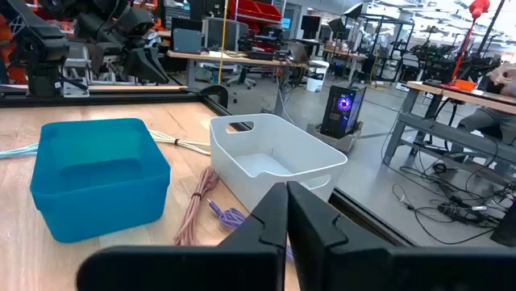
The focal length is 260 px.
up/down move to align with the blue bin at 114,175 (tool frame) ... down by 11.7 cm
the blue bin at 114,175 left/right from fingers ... left by 22.5 cm
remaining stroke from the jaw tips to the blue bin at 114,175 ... 24.5 cm
